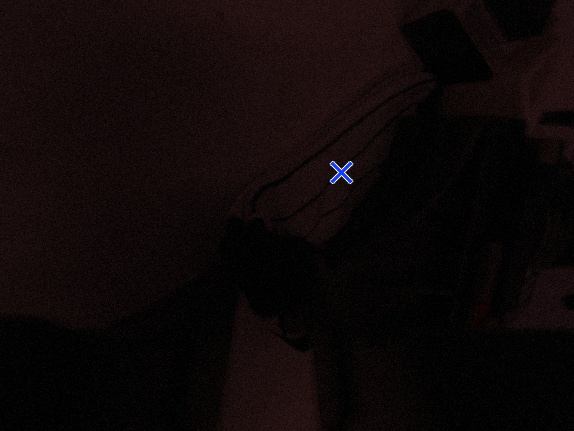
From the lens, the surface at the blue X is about 173mm away.
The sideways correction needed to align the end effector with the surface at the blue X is 33mm to the right.
